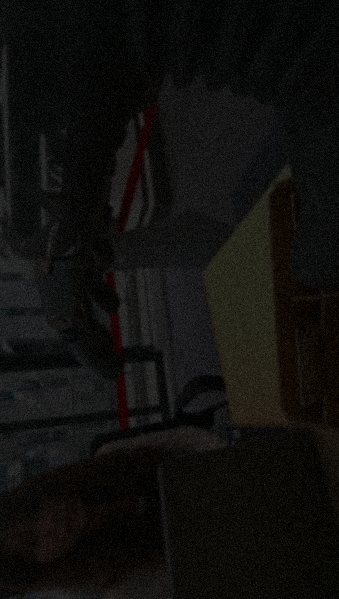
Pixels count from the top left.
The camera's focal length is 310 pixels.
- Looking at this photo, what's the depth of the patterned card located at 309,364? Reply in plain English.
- Maybe 22.4 centimetres.
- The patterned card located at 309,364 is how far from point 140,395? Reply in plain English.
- ~418.2 centimetres
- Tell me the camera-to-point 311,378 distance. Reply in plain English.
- Depth: 22.5 centimetres.
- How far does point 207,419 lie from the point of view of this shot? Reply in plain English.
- Somewhere near 128.0 centimetres.
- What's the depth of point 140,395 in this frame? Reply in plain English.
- Depth: 418.0 centimetres.
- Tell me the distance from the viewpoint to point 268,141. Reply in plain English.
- Close to 177.1 centimetres.
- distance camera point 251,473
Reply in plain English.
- 30.7 centimetres, roughly.
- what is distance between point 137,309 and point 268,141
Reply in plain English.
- About 312.7 centimetres, straight-line.
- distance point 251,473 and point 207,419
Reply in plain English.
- Somewhere around 103.1 centimetres.
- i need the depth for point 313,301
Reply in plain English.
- Roughly 26.5 centimetres from the viewpoint.
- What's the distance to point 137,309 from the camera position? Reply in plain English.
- 452.5 centimetres or so.
